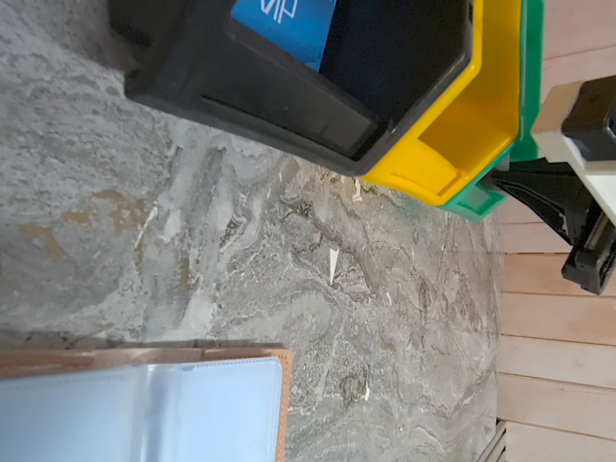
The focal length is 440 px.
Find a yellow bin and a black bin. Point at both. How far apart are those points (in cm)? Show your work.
Yellow bin: pixel (461, 133), depth: about 29.0 cm
Black bin: pixel (388, 25), depth: about 18.9 cm
Offset across the image: about 6.5 cm
Depth offset = 29.0 - 18.9 = 10.1 cm
Straight-line distance = sqrt(offset across the image^2 + depth offset^2) = sqrt(6.5^2 + 10.1^2) = 12.0 cm
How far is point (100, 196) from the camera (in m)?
0.131
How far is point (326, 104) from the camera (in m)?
0.156
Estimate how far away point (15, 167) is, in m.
0.111
